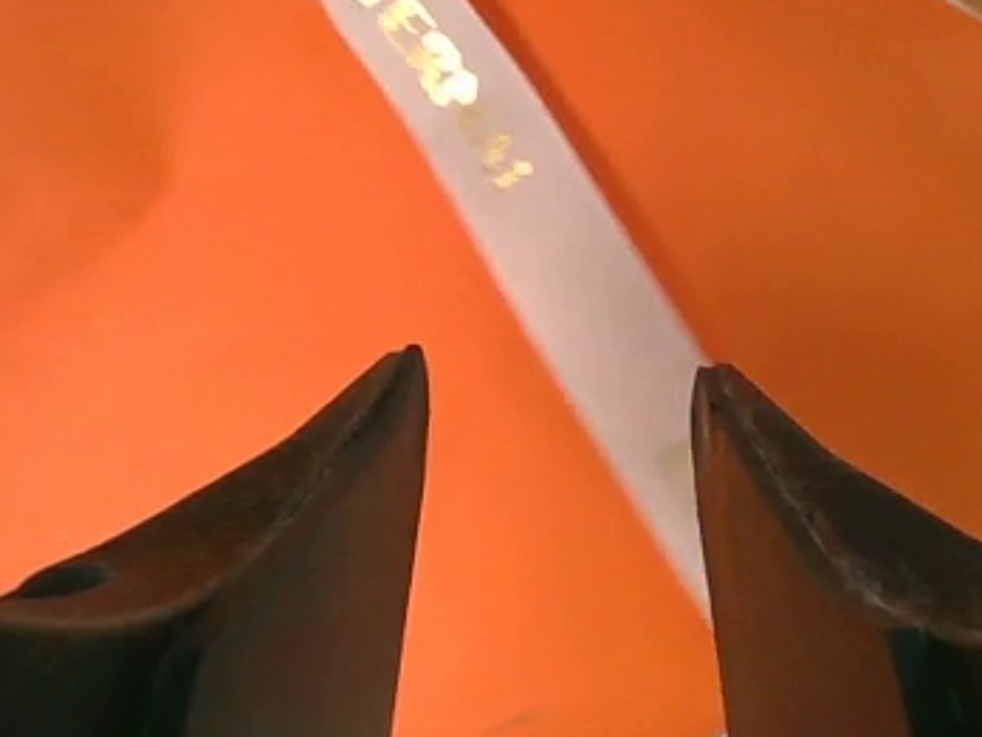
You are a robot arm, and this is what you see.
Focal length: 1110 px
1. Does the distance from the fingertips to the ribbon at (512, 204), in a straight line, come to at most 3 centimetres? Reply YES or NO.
NO
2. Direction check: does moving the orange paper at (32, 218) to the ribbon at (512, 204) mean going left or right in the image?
Right
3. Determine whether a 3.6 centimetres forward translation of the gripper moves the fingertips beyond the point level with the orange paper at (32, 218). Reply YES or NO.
NO
